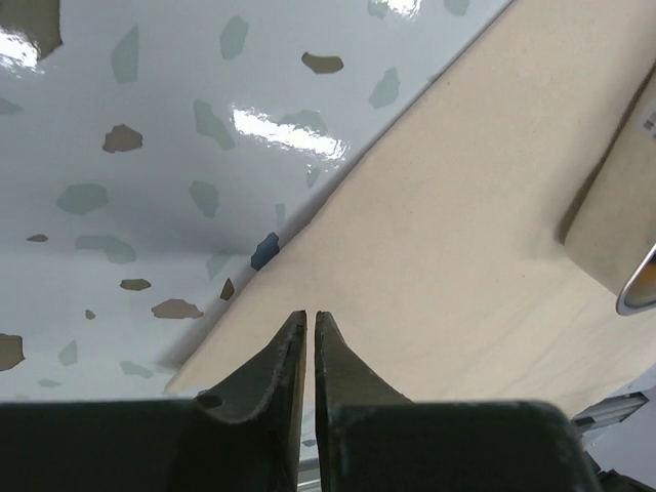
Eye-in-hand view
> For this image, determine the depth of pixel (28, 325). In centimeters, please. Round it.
~14 cm
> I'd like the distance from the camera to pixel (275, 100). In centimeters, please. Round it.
~13 cm
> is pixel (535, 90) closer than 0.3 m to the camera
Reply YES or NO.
YES
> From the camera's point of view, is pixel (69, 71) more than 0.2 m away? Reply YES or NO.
NO
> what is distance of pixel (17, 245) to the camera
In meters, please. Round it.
~0.12 m
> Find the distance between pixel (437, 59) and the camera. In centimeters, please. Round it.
~14 cm
